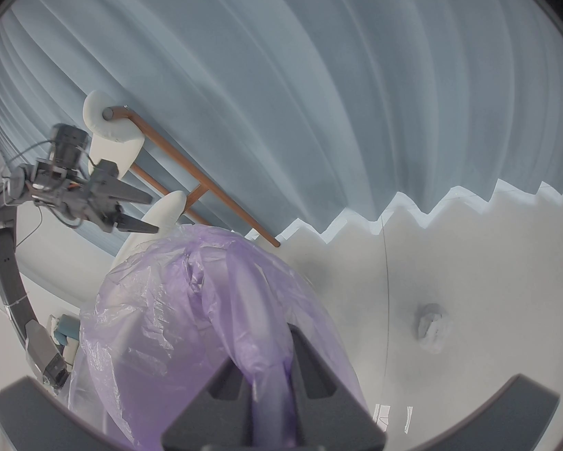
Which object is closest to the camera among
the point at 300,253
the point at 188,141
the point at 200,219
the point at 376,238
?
the point at 188,141

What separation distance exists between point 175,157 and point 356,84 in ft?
1.473

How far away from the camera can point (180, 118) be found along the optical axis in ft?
1.252

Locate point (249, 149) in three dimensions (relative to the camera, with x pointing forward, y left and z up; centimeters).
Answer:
(49.8, 9.2, 22.5)

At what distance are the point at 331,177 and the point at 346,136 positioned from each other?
0.542 ft

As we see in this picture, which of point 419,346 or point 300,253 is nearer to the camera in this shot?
point 419,346

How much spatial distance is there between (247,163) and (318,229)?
1.024ft

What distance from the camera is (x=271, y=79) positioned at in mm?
321

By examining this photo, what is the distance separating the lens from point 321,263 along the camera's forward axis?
0.578 meters

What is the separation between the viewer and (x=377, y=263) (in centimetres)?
47.5

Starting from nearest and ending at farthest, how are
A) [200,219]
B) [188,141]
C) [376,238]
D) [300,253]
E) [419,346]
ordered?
[419,346] → [188,141] → [376,238] → [300,253] → [200,219]

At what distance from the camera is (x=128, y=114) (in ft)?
1.015

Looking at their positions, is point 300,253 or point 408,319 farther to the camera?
point 300,253

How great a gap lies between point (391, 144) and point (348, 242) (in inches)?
12.64

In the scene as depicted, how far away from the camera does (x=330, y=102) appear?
0.995 ft

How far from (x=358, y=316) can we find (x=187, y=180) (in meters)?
0.704

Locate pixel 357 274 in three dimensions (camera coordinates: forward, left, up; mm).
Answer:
(491, -227, -140)

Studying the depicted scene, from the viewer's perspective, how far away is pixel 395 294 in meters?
0.400

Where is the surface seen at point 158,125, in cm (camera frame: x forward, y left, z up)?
(37.2, 31.8, 26.7)

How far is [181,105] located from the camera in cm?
36.5

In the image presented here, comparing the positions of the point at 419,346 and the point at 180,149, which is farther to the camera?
the point at 180,149

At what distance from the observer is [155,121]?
0.363m

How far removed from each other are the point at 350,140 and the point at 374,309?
0.416 metres
